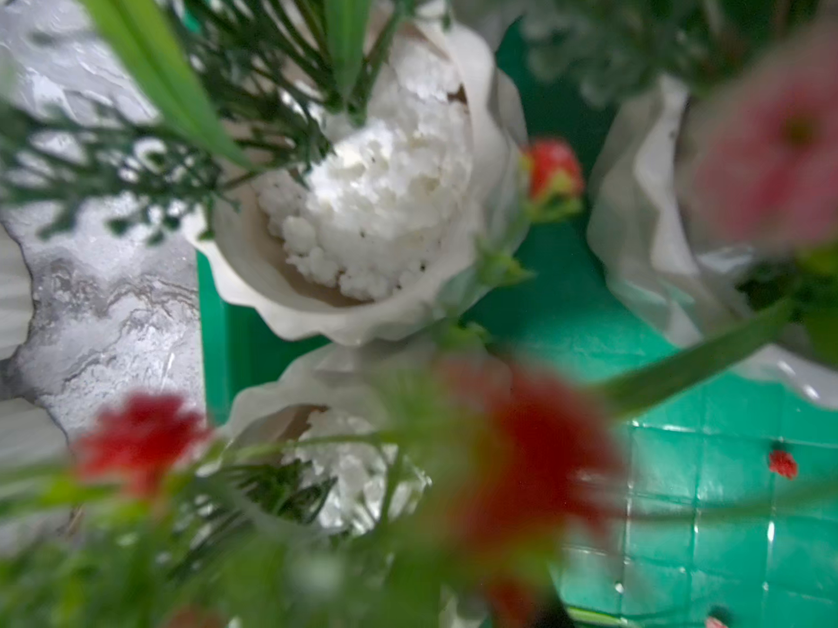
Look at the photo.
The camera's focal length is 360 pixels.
how far left-right is the white pot at (686, 298) relative to the hand
44 millimetres to the right
Along the viewing direction, how far away is the white pot at (686, 298)?
Approximately 75 millimetres
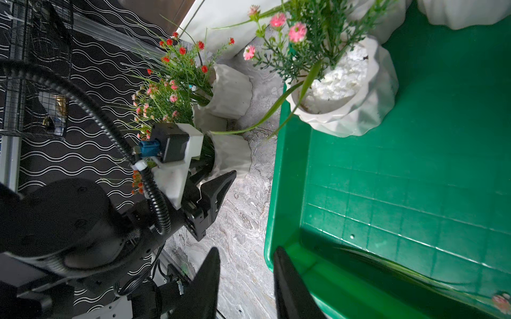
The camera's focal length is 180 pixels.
how far left-right is the potted gypsophila at (322, 53) relative to the hand
58 millimetres to the right
Along the viewing direction, how far away is the potted gypsophila at (322, 53)?
Approximately 144 millimetres
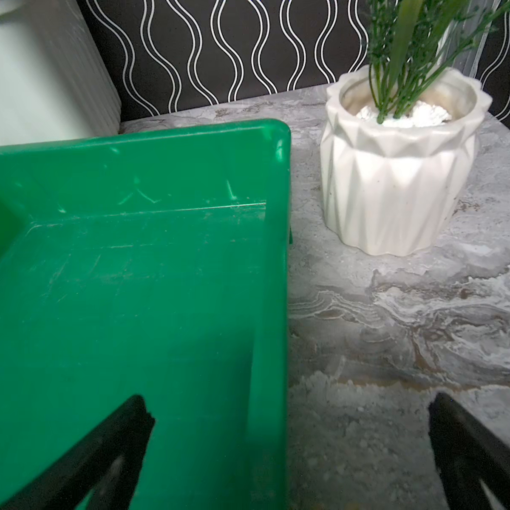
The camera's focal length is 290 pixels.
how far left-right is the pot at (392, 172) relative to the hand
51 millimetres to the right
Along the viewing direction, how far away is the pot at (392, 172)?
Approximately 147 millimetres
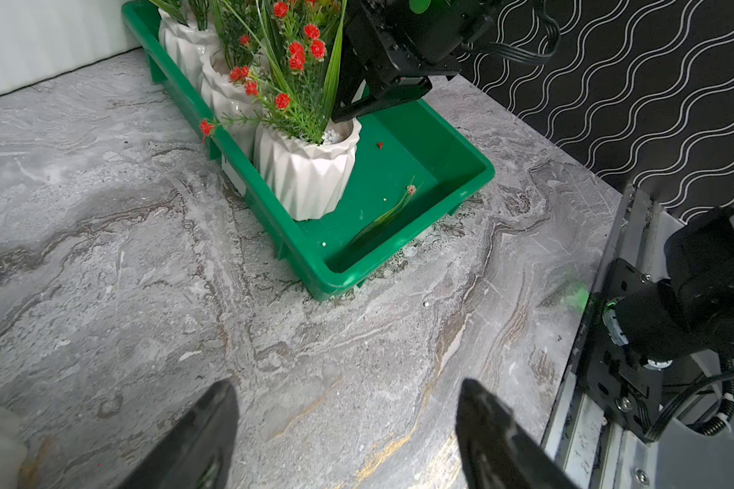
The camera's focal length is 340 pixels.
how far left-right is the orange-flowered potted gypsophila at (304, 157) relative to the hand
36 millimetres to the left
Along the viewing direction, how far away is the orange-flowered potted gypsophila at (304, 157)?
Approximately 264 millimetres
